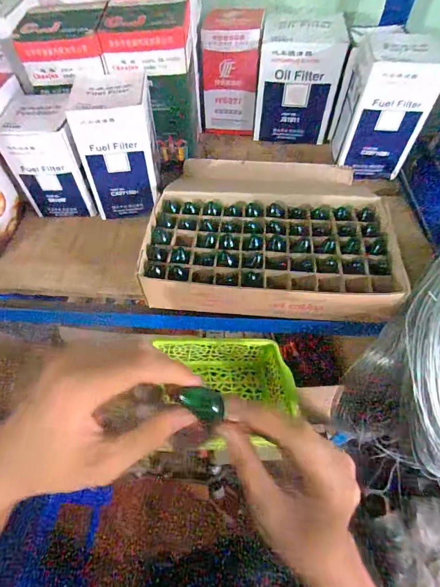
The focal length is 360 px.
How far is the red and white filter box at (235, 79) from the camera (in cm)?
56.4
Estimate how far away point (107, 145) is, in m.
0.421
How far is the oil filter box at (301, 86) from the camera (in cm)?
53.9
